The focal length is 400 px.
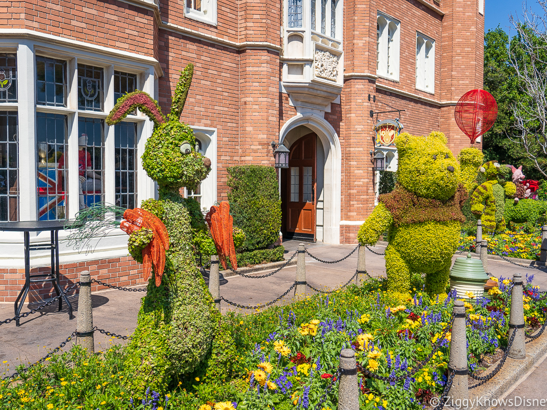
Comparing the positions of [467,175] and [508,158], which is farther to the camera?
[508,158]

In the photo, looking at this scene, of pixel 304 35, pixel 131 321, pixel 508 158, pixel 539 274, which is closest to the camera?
pixel 131 321

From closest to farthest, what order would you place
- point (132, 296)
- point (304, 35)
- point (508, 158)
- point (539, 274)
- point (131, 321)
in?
point (131, 321), point (132, 296), point (539, 274), point (304, 35), point (508, 158)

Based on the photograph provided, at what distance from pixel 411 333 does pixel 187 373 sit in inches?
99.3

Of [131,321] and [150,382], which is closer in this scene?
[150,382]

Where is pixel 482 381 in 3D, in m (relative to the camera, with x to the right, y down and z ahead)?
(2.09, 1.76, 4.06)

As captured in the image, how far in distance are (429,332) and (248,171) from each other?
6.16 metres

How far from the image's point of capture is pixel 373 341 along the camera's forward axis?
14.0 feet

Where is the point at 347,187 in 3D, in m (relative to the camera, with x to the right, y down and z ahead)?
(2.41, -0.58, 13.21)

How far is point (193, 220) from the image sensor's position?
3659 millimetres

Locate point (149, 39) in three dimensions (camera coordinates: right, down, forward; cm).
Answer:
(-241, -321, 783)

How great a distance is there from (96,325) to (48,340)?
629 mm

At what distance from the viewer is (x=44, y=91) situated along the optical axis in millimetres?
6813

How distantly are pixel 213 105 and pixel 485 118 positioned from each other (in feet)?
24.9

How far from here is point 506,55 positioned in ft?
83.3

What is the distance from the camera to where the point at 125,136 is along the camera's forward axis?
7921mm

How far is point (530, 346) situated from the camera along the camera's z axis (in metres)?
5.23

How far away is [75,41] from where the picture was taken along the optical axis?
6.79 meters

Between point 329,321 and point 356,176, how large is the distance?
29.7 ft

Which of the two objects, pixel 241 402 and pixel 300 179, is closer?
pixel 241 402

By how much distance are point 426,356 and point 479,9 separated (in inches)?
722

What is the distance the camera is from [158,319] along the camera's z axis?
3.21m

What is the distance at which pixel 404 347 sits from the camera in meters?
4.14
